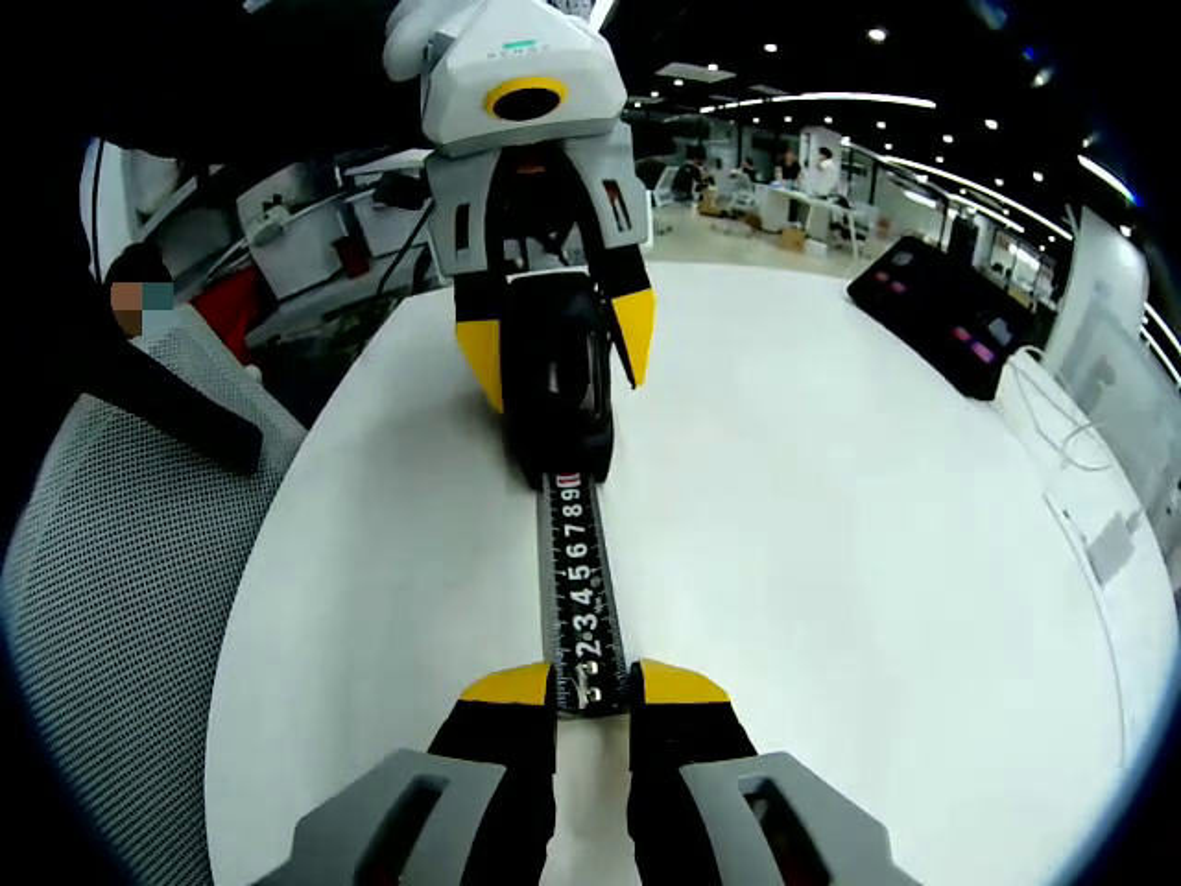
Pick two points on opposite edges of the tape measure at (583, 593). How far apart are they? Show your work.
Physical size ≈ 2.5 cm
Edges: (543, 600), (610, 589)
Apparent size = sqrt((610 - 543)^2 + (600 - 589)^2) = 68 px
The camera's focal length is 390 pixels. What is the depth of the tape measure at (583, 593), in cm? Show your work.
Depth = focal length * physical size / apparent size = 390 * 2.5 / 68 = 14.3 cm
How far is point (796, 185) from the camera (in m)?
3.194
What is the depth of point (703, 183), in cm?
366.1
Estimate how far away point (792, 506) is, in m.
0.166
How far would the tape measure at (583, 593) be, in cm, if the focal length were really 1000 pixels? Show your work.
Depth = focal length * physical size / apparent size = 1000 * 2.5 / 68 = 36.8 cm
